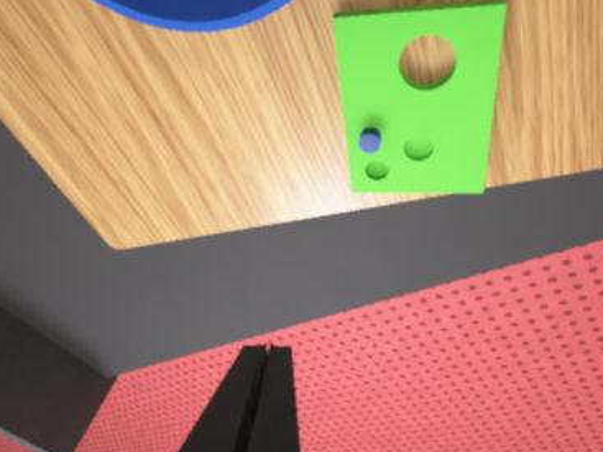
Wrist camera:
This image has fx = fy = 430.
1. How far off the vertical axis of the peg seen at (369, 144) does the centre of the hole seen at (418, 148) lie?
About 32 mm
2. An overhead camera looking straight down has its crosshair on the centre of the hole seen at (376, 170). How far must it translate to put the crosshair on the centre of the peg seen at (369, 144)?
About 26 mm
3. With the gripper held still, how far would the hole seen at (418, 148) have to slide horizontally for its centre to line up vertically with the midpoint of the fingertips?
About 53 mm
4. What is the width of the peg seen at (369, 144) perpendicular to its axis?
About 14 mm
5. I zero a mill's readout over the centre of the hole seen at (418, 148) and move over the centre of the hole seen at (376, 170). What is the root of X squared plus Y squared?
About 33 mm
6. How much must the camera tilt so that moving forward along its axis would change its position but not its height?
About 47°
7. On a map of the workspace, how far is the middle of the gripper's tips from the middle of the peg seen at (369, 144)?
About 21 mm
